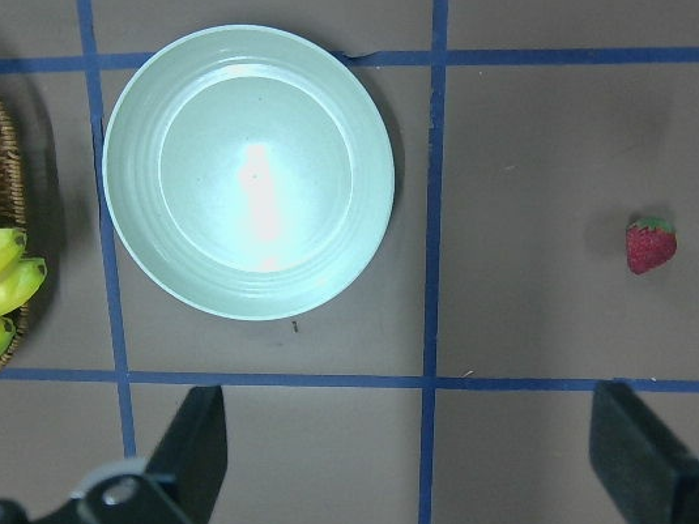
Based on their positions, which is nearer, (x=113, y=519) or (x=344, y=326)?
(x=113, y=519)

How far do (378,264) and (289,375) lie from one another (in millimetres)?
112

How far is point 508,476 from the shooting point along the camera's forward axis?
483 millimetres

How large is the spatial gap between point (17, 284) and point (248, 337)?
0.159 metres

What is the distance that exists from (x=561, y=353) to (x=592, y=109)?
0.177m

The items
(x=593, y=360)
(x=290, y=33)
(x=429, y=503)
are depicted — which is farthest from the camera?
(x=429, y=503)

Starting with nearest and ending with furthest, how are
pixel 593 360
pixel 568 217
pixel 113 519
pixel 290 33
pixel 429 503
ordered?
1. pixel 113 519
2. pixel 290 33
3. pixel 568 217
4. pixel 593 360
5. pixel 429 503

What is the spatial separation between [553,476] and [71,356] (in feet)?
1.272

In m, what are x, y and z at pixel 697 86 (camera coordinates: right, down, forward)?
(0.230, -0.116, 0.395)

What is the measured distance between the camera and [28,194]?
0.448 meters

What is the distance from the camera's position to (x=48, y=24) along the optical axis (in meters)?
0.415

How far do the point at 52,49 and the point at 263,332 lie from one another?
24.7 centimetres

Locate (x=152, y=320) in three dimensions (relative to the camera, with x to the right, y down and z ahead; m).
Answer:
(-0.149, 0.044, 0.467)

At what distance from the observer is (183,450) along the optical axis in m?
0.115

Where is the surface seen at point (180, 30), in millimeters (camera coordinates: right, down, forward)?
(-113, -156, 409)

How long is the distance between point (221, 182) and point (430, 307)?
175 millimetres

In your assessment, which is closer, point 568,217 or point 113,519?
point 113,519

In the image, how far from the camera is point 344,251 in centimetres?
42.8

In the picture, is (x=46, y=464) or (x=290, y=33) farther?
(x=46, y=464)

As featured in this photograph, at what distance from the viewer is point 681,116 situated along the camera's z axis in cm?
40.1

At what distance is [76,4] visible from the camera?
41.0 cm

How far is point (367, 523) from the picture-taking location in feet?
1.651

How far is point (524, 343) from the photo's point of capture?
1.483 ft
